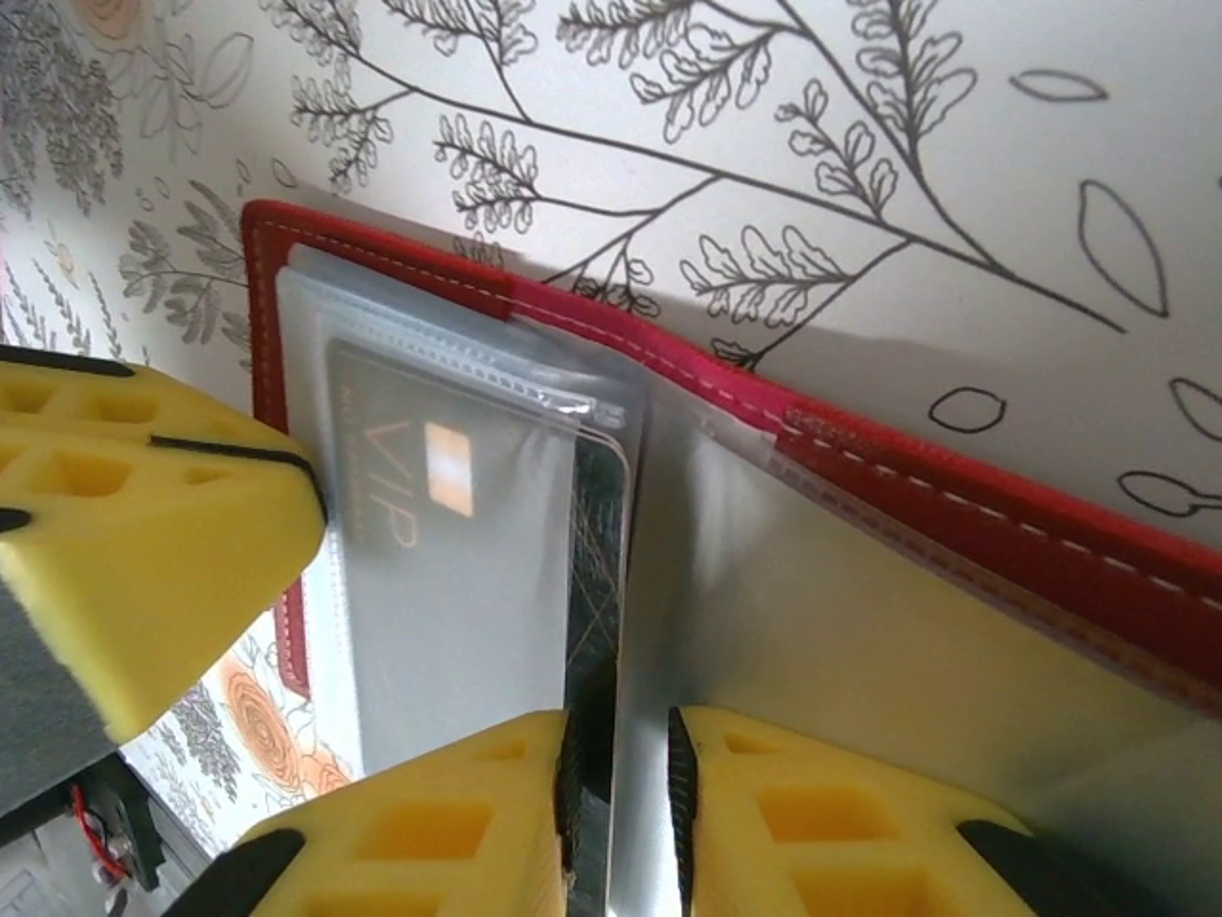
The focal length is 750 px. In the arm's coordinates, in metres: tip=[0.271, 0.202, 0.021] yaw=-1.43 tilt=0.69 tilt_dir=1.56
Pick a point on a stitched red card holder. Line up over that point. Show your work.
Stitched red card holder: pixel (1127, 591)
Spot straight below the gripper: (626, 742)
Gap right in the image ≈ 0.046 m
Gap up in the image ≈ 0.035 m
Image right, in the arm's axes = (cos(yaw), sin(yaw)) = (cos(-1.43), sin(-1.43)) = (0.140, -0.990)
Image up, in the arm's axes = (-sin(yaw), cos(yaw)) = (0.990, 0.140)
Move = gap right × image right + gap up × image up = 0.046 × (0.140, -0.990) + 0.035 × (0.990, 0.140) = (0.041, -0.041) m
Target = tip + move = (0.271, 0.202) + (0.041, -0.041) = (0.312, 0.161) m
Length of the move = √(0.041² + (-0.041)²) = 0.058 m
Lined up already (within 0.02 m)? 0.058 ≥ 0.02, so no
